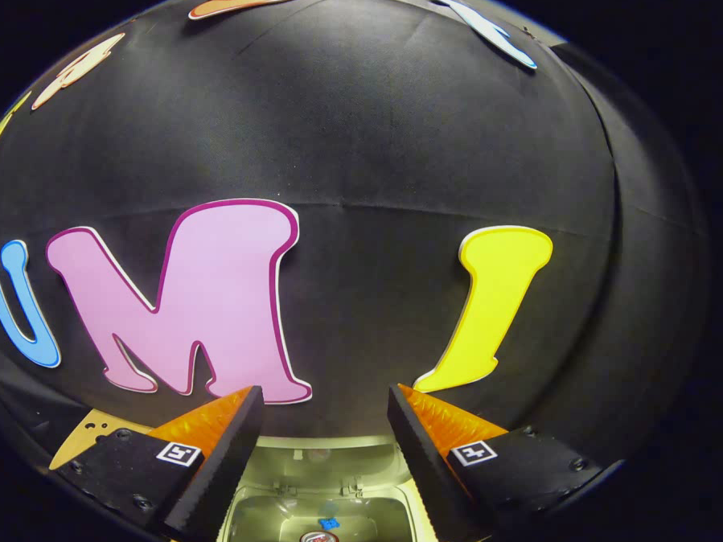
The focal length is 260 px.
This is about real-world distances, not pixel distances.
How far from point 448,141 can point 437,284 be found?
0.170 m

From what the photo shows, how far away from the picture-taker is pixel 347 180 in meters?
0.214

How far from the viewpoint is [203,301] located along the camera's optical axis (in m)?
0.221

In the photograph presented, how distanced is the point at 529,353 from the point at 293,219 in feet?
1.570

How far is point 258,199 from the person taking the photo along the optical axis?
0.201 metres

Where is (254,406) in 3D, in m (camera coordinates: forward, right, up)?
(0.114, -0.056, -0.084)

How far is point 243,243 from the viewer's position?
0.692 ft

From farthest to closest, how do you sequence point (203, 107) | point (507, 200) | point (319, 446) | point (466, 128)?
point (319, 446)
point (507, 200)
point (466, 128)
point (203, 107)

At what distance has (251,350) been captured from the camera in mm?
255

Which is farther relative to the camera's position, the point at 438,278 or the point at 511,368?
the point at 511,368

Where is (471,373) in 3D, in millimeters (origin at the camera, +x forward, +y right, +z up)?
(362, 184, -183)

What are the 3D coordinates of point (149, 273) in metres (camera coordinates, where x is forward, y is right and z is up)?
(0.196, -0.212, -0.001)

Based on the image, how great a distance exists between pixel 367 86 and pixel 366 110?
33 mm

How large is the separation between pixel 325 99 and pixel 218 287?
0.225 meters

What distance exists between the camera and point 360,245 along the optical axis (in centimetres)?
23.8

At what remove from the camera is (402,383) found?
0.334 m

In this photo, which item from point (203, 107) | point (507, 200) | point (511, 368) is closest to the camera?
point (203, 107)

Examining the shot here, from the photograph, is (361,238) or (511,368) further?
(511,368)

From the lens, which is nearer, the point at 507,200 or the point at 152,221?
the point at 152,221

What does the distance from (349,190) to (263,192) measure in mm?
75

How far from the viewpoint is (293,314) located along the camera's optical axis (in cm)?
25.1

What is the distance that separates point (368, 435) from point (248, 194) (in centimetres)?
48.0

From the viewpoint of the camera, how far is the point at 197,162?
0.579ft
